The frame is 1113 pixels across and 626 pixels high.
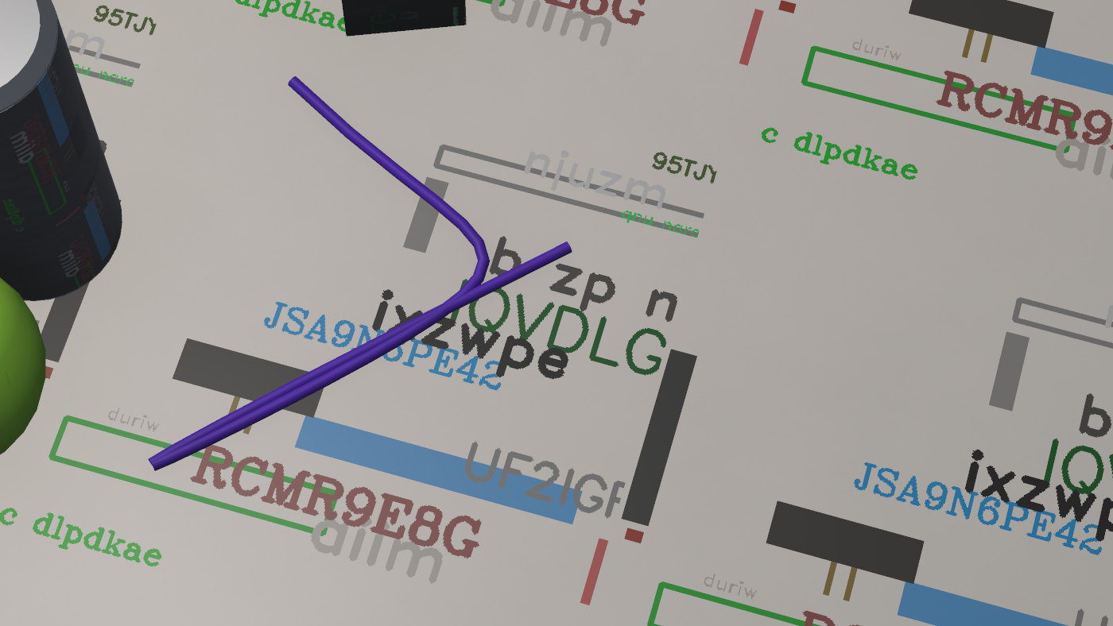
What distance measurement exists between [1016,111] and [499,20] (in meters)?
0.172

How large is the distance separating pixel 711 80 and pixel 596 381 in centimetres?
11.3

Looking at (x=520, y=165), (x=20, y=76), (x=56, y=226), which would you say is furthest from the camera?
(x=520, y=165)

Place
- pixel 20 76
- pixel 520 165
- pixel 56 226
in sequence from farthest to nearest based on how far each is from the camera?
pixel 520 165 → pixel 56 226 → pixel 20 76

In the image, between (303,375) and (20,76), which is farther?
(303,375)

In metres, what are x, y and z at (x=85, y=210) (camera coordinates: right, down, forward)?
(-0.142, -0.031, 0.792)

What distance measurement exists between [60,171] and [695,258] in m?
0.204

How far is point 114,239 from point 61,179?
6.6 centimetres

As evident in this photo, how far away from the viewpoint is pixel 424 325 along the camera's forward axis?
2.706 ft

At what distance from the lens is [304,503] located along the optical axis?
31.73 inches

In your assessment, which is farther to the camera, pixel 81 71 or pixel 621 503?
pixel 81 71

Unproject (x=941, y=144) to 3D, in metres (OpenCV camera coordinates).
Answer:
(0.125, -0.055, 0.855)

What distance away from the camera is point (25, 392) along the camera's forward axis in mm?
778

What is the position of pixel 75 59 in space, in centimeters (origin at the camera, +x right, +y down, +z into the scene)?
(-15.8, -8.3, 86.3)

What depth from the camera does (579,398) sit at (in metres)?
0.820

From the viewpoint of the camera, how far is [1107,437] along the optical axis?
81.7cm

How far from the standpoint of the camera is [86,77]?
0.861m

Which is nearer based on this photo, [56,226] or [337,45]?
[56,226]

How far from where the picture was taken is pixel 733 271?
2.746 ft

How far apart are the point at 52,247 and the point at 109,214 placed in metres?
0.027

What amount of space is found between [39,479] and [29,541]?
0.065ft

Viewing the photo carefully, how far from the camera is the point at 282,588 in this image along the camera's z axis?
796mm

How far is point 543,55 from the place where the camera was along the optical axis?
866mm
